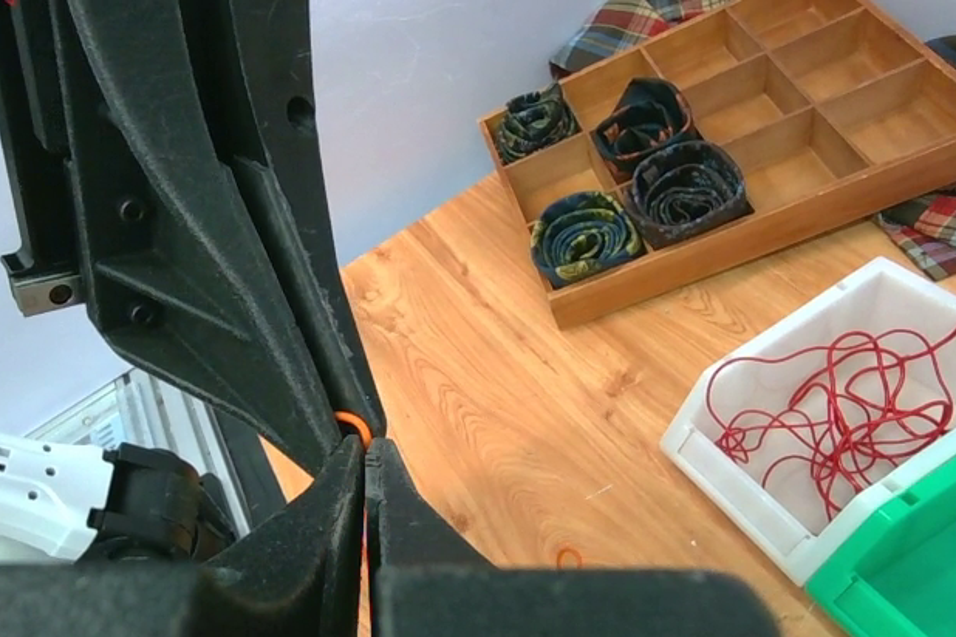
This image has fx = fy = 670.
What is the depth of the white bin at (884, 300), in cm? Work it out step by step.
True size ≈ 12.3 cm
Edge pixels: (793, 312), (919, 476)
Apparent size = √((919 − 793)² + (476 − 312)²) = 207 px
Distance = focal length × true size ÷ apparent size = 670 × 12.3 ÷ 207 = 39.8 cm
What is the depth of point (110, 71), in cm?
12.8
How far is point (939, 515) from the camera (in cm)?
36.5
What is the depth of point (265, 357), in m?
0.151
